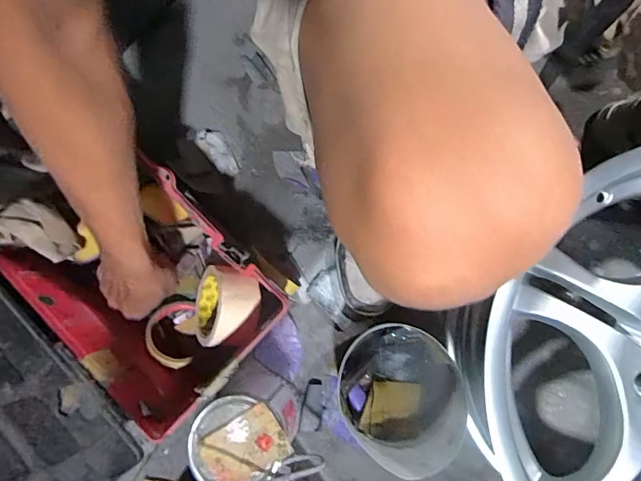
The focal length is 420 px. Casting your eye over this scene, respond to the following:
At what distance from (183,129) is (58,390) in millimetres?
401

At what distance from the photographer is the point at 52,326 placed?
489 millimetres

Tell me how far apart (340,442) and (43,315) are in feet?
1.30

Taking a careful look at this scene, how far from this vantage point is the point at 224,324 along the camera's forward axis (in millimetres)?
509

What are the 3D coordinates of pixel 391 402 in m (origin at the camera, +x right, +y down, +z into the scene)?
(0.093, 0.206, 0.543)

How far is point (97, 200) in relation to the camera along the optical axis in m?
0.36

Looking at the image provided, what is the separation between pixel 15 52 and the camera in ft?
0.87

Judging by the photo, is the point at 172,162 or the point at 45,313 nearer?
the point at 45,313

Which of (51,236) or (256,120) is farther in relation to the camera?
(256,120)

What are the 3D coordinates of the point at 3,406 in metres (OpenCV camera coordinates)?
(-0.264, 0.138, 0.387)

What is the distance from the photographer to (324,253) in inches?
24.56

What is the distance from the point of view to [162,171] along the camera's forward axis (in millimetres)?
502

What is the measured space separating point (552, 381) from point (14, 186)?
2.331 ft

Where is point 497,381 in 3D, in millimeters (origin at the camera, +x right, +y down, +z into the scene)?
(169, 133, 392)

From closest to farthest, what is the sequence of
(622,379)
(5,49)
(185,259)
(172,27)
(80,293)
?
(5,49) → (622,379) → (80,293) → (185,259) → (172,27)

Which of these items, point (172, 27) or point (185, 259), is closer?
point (185, 259)

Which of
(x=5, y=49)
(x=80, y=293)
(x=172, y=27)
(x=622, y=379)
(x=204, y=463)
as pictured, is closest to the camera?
(x=5, y=49)

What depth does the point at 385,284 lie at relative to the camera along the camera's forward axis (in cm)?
16.4

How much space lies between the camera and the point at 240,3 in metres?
0.69

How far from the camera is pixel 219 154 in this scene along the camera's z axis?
0.66 m

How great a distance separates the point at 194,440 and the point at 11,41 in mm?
397

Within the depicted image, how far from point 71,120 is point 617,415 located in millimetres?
527

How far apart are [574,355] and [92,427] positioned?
0.64 m
